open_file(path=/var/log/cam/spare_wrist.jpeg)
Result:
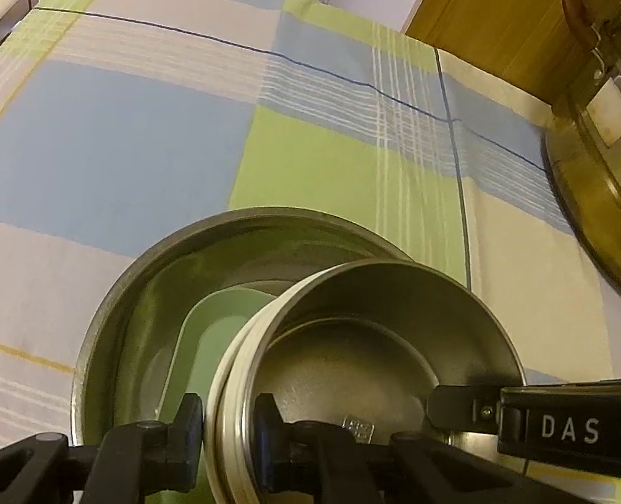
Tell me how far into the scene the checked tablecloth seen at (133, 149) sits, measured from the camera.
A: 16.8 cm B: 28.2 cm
B
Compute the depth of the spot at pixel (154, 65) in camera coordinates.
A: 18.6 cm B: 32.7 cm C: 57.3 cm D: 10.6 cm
B
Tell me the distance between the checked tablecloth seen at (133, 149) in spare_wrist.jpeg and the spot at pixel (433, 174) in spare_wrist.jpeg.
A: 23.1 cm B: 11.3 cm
A
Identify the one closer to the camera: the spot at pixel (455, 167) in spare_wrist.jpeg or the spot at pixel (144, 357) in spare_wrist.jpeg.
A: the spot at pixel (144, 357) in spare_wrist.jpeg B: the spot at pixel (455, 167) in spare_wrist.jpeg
A
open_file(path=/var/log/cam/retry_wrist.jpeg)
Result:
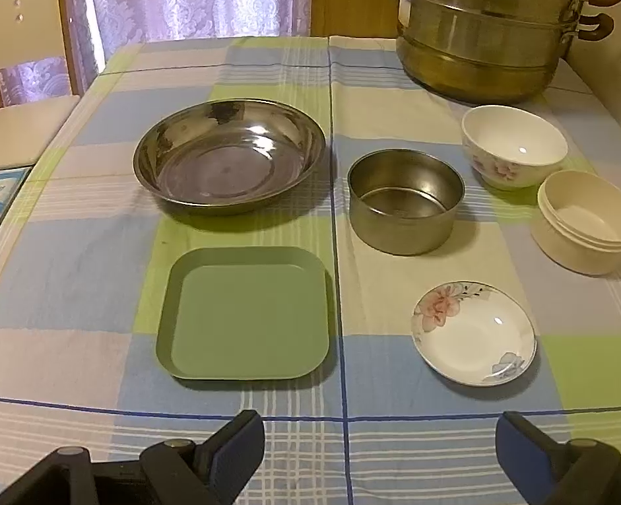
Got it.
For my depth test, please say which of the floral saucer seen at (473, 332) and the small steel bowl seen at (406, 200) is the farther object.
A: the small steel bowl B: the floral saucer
A
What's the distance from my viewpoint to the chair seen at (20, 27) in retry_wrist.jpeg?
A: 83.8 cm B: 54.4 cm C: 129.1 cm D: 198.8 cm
C
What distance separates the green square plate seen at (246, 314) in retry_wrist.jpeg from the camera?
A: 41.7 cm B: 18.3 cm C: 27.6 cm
A
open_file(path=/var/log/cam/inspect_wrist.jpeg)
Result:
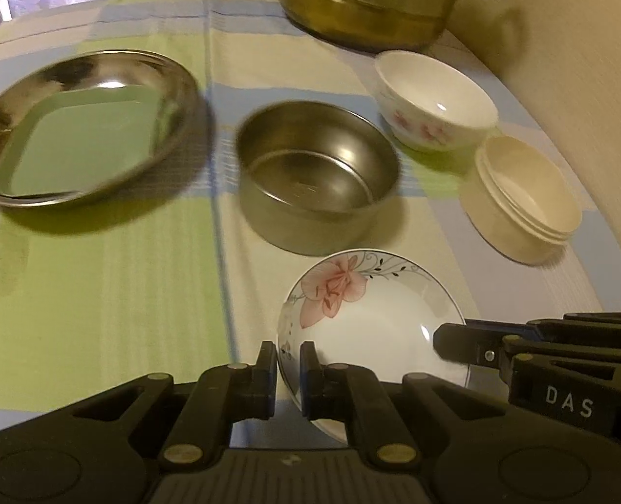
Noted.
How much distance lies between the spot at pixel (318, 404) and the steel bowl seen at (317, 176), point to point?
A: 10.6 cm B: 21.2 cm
B
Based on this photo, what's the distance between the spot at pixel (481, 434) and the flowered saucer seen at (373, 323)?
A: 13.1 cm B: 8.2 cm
A
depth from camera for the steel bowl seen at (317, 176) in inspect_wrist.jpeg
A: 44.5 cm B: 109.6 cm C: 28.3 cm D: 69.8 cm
C
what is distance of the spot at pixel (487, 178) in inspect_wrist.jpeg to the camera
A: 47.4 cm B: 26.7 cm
B
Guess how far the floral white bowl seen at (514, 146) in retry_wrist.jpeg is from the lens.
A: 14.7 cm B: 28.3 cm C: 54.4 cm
C
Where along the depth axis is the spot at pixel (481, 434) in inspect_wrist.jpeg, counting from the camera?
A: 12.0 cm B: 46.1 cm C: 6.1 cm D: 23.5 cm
C
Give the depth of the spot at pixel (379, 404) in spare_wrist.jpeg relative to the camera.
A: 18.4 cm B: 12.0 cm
A
